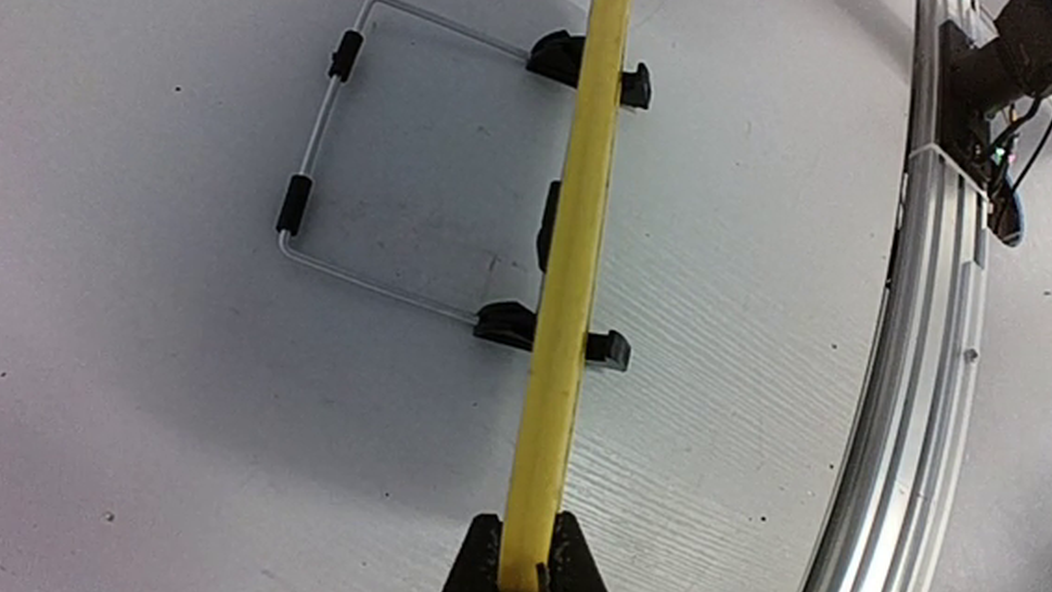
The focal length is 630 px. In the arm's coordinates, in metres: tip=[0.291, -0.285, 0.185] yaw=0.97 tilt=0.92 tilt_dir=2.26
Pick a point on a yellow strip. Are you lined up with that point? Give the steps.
Yellow strip: at (568, 294)
Spot straight below the gripper: (390, 498)
Gap right in the image ≈ -0.006 m (measured parallel to the ground, though from here the point appears right of the landing spot)
Gap up in the image ≈ 0.031 m
Image right, in the arm's axes = (cos(yaw), sin(yaw)) = (cos(0.97), sin(0.97)) = (0.565, 0.825)
Image up, in the arm's axes = (-sin(yaw), cos(yaw)) = (-0.825, 0.565)
Move = gap right * image right + gap up * image up = -0.006 * (0.565, 0.825) + 0.031 * (-0.825, 0.565) = (-0.029, 0.013) m
New position = tip + move = (0.291, -0.285) + (-0.029, 0.013) = (0.262, -0.272) m
Length of the move = sqrt((-0.029)^2 + 0.013^2) = 0.032 m
Lined up (within 0.02 m)? 0.032 >= 0.02, so no
